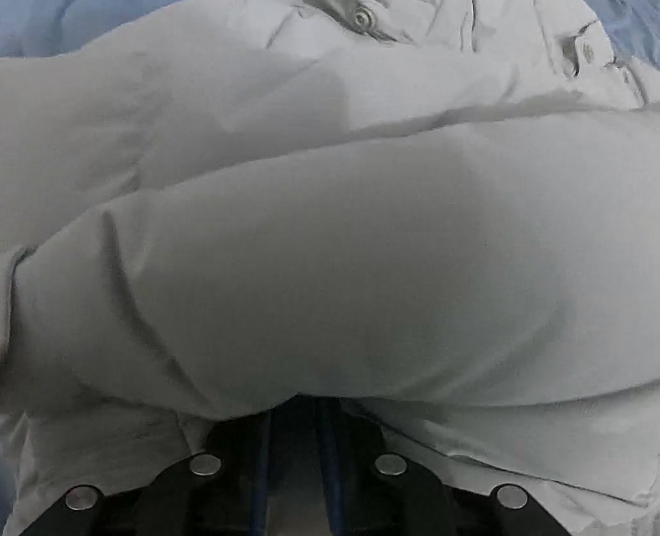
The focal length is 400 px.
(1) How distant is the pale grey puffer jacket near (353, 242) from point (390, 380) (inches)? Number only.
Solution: 1.2
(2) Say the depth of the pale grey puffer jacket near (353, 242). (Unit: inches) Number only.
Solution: 2.8
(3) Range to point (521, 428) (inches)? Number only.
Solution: 3.5
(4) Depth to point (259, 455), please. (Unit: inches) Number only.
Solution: 3.0
